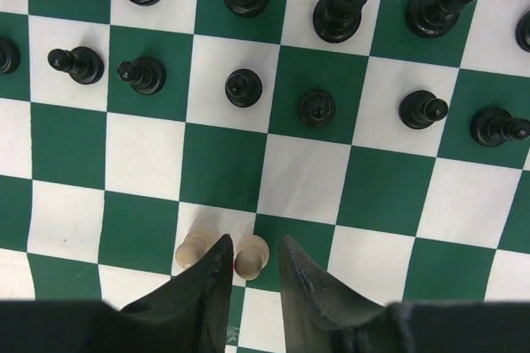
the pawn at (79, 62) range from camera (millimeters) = 146
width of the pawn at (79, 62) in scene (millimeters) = 14
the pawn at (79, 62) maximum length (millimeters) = 21
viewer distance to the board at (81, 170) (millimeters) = 167
